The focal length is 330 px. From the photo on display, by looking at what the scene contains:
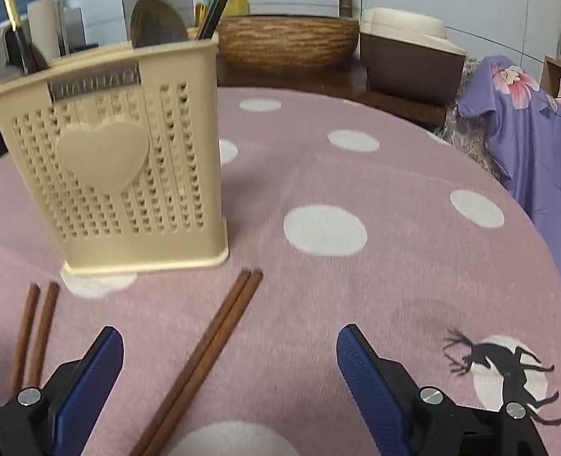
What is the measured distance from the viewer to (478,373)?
170 millimetres

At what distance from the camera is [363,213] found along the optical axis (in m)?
0.295

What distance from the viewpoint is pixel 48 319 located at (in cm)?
18.1

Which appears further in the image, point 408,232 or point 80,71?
point 408,232

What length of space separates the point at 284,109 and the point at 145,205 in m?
0.379

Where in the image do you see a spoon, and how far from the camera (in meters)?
(156, 22), 0.168 meters

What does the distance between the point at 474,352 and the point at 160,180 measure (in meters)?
0.232

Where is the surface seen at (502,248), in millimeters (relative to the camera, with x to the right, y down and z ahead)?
(217, 17, 266)

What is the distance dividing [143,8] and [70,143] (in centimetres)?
9.8

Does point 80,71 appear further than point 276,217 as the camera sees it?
No

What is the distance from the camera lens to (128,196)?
18.9 cm

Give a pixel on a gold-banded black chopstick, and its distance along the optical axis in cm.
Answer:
(14, 30), 13.3 cm

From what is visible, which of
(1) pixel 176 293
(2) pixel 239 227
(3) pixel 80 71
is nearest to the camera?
(3) pixel 80 71

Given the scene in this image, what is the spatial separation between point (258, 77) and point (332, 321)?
0.634m

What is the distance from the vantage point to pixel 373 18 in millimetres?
538

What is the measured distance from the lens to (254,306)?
21.0cm

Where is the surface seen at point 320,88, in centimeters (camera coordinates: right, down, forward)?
(9.2, -29.2, 64.8)

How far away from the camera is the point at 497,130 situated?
54.6 cm

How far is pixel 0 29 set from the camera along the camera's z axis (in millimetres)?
455
